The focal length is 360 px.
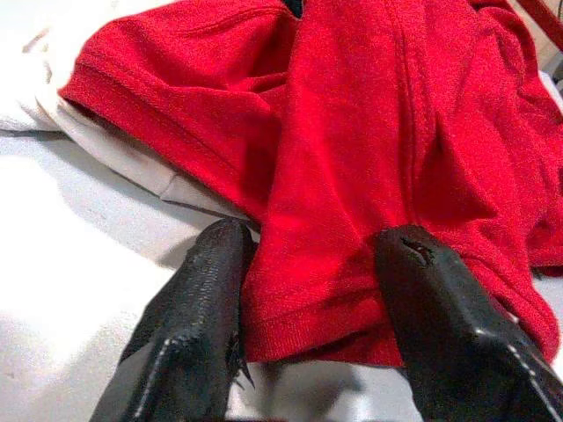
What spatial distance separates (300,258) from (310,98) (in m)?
0.04

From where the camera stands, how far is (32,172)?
0.10m

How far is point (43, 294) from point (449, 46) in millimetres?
144

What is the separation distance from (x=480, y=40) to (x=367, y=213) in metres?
0.10

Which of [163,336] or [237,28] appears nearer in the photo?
[163,336]

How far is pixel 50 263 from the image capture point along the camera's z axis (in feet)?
0.29

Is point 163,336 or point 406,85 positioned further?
point 406,85

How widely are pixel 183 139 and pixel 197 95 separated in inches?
0.49

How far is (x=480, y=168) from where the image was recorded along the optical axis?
11.4 cm

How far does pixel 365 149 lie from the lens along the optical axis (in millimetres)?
100

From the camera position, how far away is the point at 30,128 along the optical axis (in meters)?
0.11

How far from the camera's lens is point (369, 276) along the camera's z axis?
0.10m

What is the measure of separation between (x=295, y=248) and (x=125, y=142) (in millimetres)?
59

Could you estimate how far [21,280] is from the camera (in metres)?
0.08

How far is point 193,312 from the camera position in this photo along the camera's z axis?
0.06 m

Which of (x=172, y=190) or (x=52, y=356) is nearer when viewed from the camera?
(x=52, y=356)

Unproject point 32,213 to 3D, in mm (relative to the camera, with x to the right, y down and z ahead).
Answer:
(-68, 0, 95)

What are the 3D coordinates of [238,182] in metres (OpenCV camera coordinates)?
(-0.014, -0.009, 0.104)

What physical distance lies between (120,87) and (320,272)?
0.07 metres

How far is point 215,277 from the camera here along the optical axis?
7.1 centimetres

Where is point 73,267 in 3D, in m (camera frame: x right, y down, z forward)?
(-0.054, 0.014, 0.090)
